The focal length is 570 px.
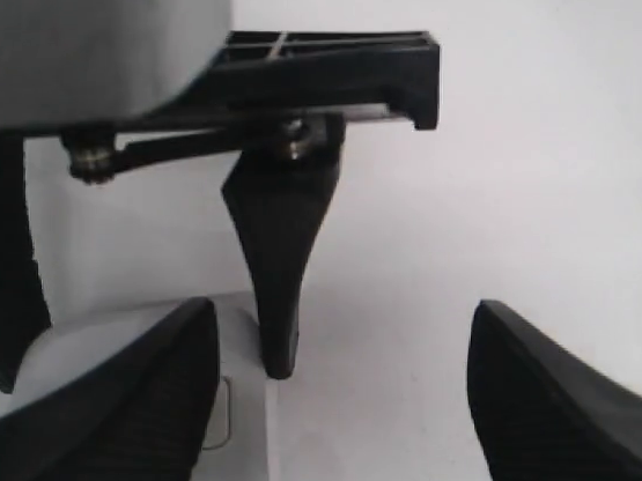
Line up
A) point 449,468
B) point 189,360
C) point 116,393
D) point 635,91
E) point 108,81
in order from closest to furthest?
point 108,81 < point 116,393 < point 189,360 < point 449,468 < point 635,91

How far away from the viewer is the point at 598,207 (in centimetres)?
21.3

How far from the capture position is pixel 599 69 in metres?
0.242

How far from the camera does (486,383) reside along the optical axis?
10.9 cm

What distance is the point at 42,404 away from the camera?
7.7 cm

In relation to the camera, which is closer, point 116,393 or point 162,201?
point 116,393

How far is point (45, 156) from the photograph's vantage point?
0.232m

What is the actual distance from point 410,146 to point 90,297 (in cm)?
13.2

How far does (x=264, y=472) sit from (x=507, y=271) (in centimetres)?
10.7

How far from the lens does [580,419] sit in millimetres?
73

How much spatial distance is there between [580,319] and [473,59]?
12.1 centimetres

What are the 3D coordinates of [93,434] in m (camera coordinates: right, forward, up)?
(-0.026, 0.068, -0.022)

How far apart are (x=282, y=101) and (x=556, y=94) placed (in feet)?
0.527

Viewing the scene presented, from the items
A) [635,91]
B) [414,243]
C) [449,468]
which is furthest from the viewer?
[635,91]

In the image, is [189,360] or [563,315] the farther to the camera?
[563,315]

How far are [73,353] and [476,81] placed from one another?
0.608ft

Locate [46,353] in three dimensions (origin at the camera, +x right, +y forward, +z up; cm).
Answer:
(-7.8, 16.7, -3.2)

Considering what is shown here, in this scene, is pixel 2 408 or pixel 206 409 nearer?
pixel 206 409

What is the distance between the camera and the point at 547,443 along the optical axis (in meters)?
0.083

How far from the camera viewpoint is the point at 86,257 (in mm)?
212

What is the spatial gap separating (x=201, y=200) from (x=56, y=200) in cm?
5.6

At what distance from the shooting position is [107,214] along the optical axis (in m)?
0.220

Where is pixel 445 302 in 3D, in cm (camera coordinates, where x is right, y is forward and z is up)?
(4.3, 19.9, -2.1)
